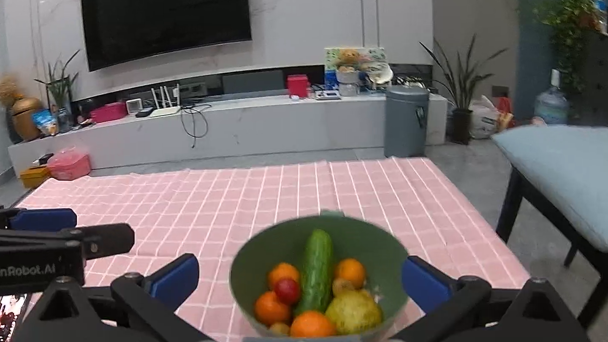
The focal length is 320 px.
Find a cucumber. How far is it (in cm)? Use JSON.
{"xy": [316, 272], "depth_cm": 35.0}
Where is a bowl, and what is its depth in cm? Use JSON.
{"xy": [359, 240], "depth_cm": 39.2}
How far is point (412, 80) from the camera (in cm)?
189.3
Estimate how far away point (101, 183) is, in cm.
73.8
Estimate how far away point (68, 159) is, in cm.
173.6
